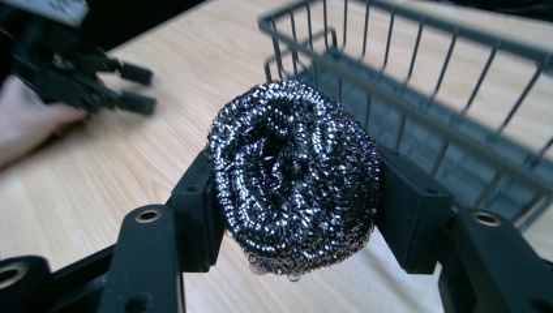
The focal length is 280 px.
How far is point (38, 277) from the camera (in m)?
0.056
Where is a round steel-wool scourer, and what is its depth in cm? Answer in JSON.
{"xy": [291, 150], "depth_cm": 8.3}
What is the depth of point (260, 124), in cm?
8.5
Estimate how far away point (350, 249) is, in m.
0.081
